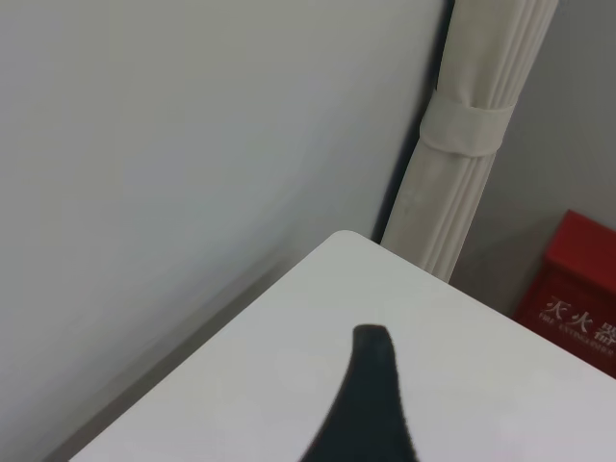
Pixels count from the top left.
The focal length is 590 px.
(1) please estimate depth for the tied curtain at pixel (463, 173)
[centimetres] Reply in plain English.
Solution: The tied curtain at pixel (463, 173) is at a depth of 122.0 cm.
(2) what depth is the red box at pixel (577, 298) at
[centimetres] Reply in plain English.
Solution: The camera sees the red box at pixel (577, 298) at a depth of 148.2 cm.
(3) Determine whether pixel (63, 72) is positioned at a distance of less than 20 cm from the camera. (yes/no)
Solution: no
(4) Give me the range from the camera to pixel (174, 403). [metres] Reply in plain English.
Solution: Pixel (174, 403) has a depth from the camera of 0.637 m.
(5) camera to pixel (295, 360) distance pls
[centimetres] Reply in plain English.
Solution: The distance from the camera to pixel (295, 360) is 70.4 cm.
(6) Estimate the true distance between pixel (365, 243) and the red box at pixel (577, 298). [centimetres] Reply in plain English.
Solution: A straight line from pixel (365, 243) to the red box at pixel (577, 298) would be 84.0 cm long.
